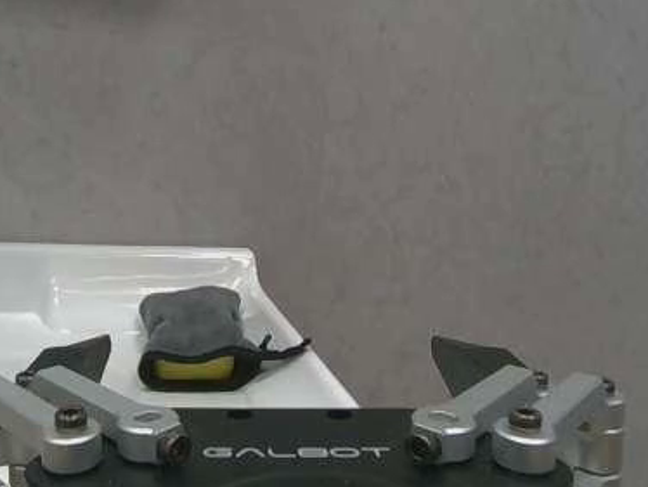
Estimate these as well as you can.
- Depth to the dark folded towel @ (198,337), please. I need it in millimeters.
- Somewhere near 565 mm.
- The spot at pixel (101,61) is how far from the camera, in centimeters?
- It's 67.1 cm away.
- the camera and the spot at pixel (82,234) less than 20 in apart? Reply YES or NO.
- NO.
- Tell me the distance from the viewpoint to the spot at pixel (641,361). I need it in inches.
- Approximately 40.3 in.
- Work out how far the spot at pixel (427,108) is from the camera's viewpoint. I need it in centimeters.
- I'd say 81.7 cm.
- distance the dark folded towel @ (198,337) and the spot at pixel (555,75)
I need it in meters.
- I'd say 0.571 m.
